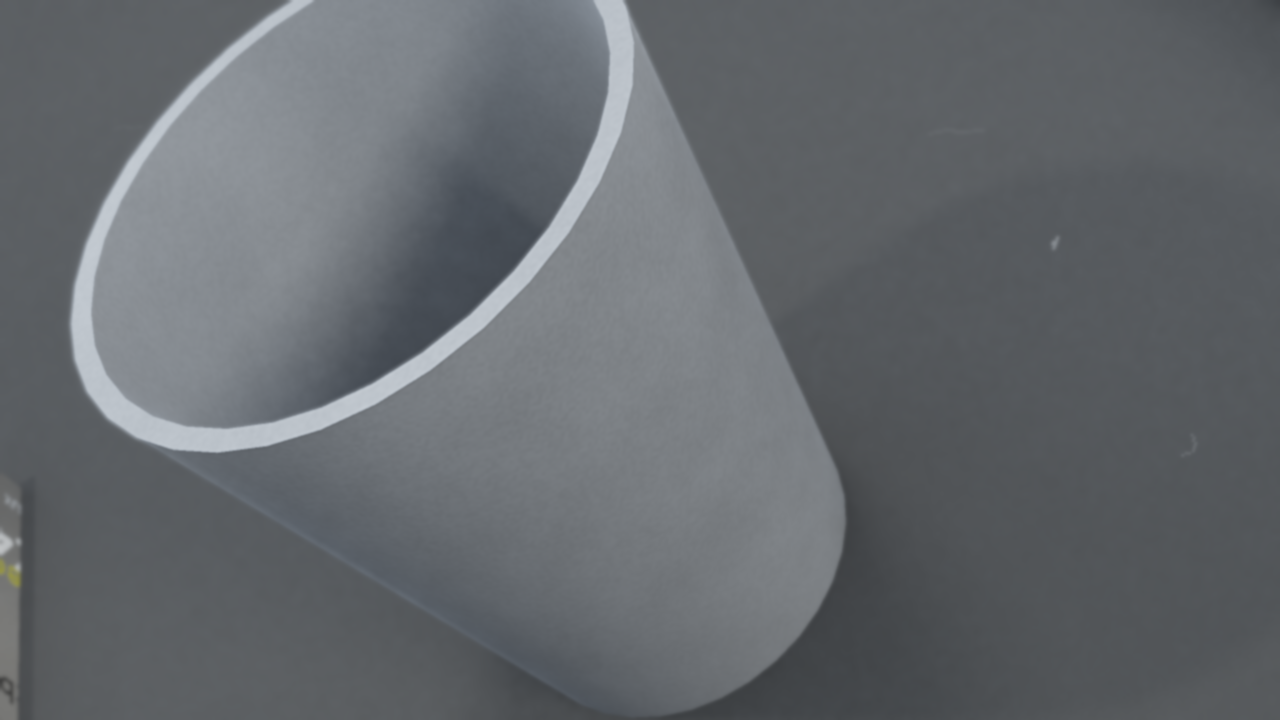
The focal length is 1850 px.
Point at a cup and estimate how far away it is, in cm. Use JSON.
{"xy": [542, 424], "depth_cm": 20.8}
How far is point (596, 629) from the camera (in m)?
0.243
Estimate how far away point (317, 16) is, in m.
0.249
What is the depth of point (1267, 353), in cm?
25.8
